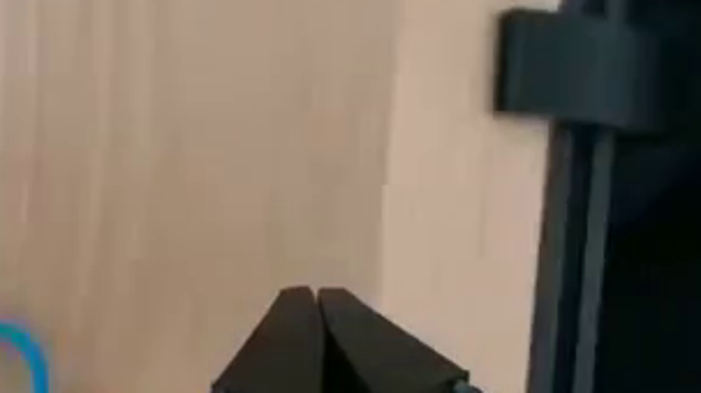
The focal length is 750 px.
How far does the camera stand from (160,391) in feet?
0.499

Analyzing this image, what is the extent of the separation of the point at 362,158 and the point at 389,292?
3.1cm

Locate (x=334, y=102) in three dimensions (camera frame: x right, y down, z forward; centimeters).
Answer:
(-0.4, -2.1, 16.7)

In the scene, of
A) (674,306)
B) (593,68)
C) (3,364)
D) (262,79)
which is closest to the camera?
(3,364)

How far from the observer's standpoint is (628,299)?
0.663ft

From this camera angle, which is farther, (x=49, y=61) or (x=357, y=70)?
(x=357, y=70)

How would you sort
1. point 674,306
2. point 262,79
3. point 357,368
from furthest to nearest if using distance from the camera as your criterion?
point 674,306 > point 262,79 > point 357,368

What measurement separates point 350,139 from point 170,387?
0.217 feet

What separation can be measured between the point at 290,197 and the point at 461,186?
0.043m

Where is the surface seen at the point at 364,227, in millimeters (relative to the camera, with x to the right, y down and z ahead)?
(3, 7, 171)

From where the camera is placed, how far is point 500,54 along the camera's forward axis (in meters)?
0.184

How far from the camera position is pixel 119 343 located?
5.84 inches

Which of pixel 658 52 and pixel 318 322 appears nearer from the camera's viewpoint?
pixel 318 322

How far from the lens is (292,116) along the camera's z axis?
0.163 m

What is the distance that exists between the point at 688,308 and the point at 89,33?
6.57 inches

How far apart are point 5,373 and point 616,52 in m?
0.154

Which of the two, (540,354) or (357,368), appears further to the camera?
(540,354)

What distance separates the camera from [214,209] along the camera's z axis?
0.511 ft

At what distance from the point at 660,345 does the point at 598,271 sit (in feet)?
0.095

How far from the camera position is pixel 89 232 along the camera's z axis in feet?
0.476

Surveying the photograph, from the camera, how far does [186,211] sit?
6.04 inches

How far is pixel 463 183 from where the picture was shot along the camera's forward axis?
7.13 inches

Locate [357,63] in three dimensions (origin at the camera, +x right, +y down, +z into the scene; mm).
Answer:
(1, -29, 169)
